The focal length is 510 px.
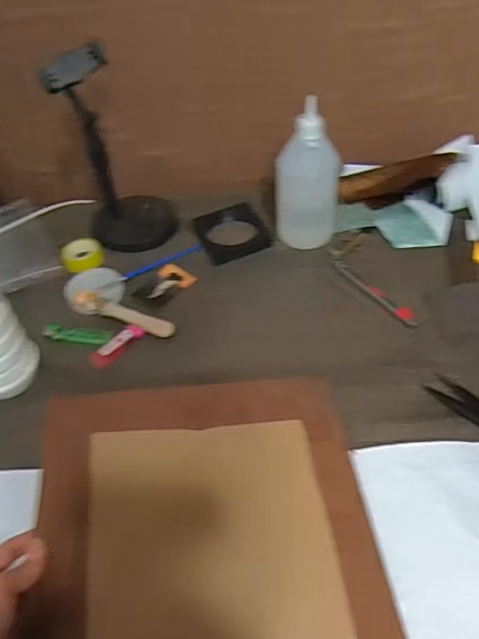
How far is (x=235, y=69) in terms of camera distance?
0.738 m

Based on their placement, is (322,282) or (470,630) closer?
(470,630)

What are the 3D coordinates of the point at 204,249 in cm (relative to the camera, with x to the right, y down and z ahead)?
(-5.1, -10.0, 73.6)

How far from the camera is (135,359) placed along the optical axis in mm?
602

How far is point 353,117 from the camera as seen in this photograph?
0.766m

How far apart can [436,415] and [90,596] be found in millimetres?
367

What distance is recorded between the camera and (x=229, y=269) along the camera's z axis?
70.1 cm

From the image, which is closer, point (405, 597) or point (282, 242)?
point (405, 597)

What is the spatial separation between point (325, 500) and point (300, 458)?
4.7cm

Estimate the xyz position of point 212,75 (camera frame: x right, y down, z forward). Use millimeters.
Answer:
(-39, -353, 741)

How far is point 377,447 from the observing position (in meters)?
0.513

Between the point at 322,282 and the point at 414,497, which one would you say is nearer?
the point at 414,497

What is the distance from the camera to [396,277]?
65.9 centimetres

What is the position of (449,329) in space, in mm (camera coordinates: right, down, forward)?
(243, 12, 593)

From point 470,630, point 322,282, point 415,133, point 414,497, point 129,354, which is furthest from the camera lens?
point 415,133

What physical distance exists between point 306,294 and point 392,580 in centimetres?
34.4

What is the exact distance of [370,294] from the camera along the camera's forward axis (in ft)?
2.119

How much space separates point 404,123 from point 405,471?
0.518 m

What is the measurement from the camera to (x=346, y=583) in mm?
423

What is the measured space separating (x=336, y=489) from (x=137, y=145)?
1.918 feet

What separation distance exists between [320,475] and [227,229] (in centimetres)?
36.9

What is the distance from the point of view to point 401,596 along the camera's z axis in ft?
1.393

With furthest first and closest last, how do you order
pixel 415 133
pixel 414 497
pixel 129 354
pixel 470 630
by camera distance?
pixel 415 133 > pixel 129 354 > pixel 414 497 > pixel 470 630
